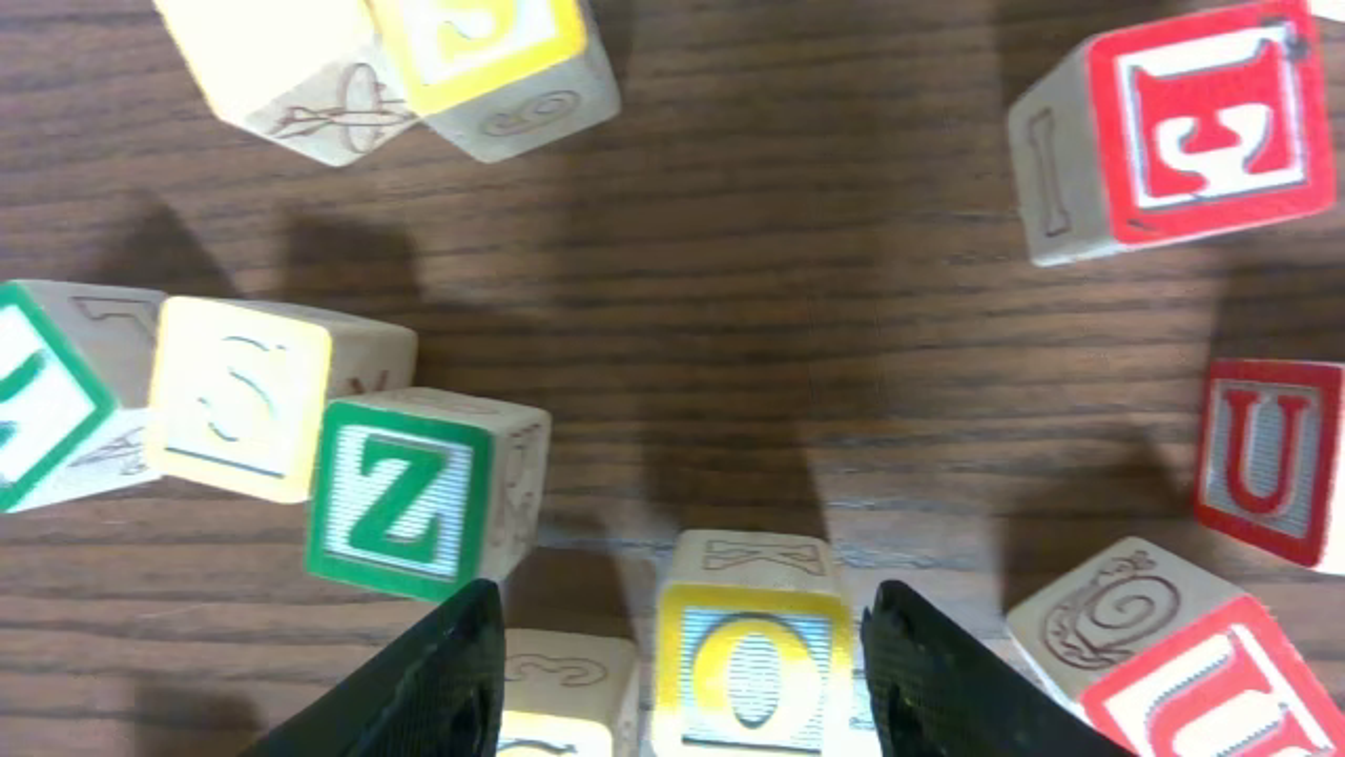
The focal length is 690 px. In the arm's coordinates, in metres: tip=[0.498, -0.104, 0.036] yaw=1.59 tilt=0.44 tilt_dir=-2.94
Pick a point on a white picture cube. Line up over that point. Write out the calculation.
White picture cube: pixel (76, 326)
Spot straight below the gripper: (677, 596)
Gap right in the image ≈ -0.105 m
Gap up in the image ≈ 0.041 m
Image right, in the arm's axes = (cos(yaw), sin(yaw)) = (cos(1.59), sin(1.59)) = (-0.019, 1.000)
Image up, in the arm's axes = (-sin(yaw), cos(yaw)) = (-1.000, -0.019)
Move = gap right * image right + gap up * image up = -0.105 * (-0.019, 1.000) + 0.041 * (-1.000, -0.019) = (-0.039, -0.106) m
Target = tip + move = (0.498, -0.104) + (-0.039, -0.106) = (0.459, -0.210) m
Length of the move = sqrt((-0.039)^2 + (-0.106)^2) = 0.113 m
Lined up before the move (within 0.02 m)? 0.113 >= 0.02, so no
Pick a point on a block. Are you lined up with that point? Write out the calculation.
Block: pixel (1169, 133)
Spot straight below the gripper: (677, 596)
Gap right in the image ≈ 0.068 m
Gap up in the image ≈ 0.069 m
Image right, in the arm's axes = (cos(yaw), sin(yaw)) = (cos(1.59), sin(1.59)) = (-0.019, 1.000)
Image up, in the arm's axes = (-sin(yaw), cos(yaw)) = (-1.000, -0.019)
Move = gap right * image right + gap up * image up = 0.068 * (-0.019, 1.000) + 0.069 * (-1.000, -0.019) = (-0.070, 0.067) m
Target = tip + move = (0.498, -0.104) + (-0.070, 0.067) = (0.428, -0.037) m
Length of the move = sqrt((-0.070)^2 + 0.067^2) = 0.097 m
Lined up (within 0.02 m)? 0.097 >= 0.02, so no
